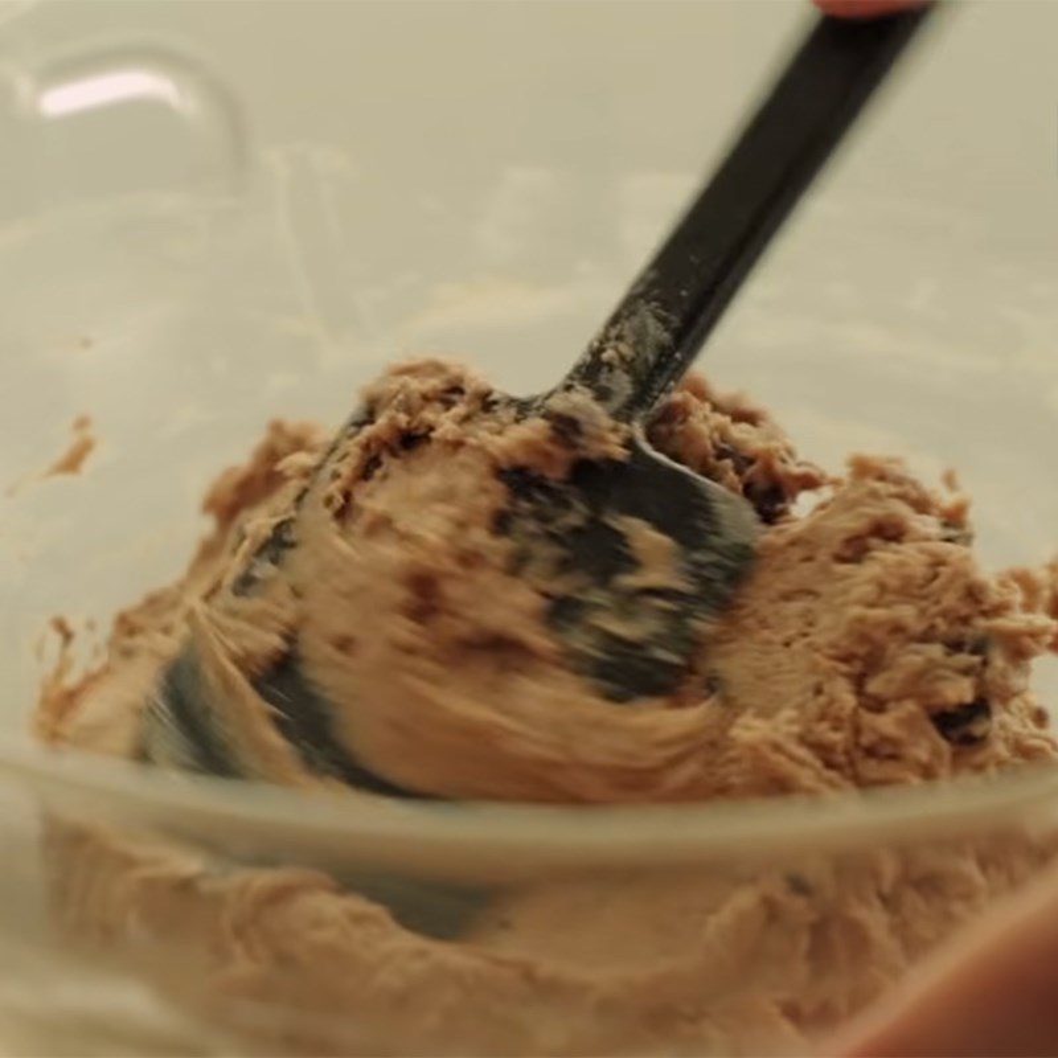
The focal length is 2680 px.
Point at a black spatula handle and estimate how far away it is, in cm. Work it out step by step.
Pixel: (738, 210)
Endpoints: (603, 401), (929, 4)
Span in the image = sqrt((929 - 603)^2 + (401 - 4)^2) = 514 px
Physical span ≈ 8.5 cm
Distance = focal length * physical span / span in the image = 2680 * 8.5 / 514 = 44.3 cm
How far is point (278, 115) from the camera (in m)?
0.570
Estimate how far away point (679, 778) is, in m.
0.428
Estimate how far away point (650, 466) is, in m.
0.448
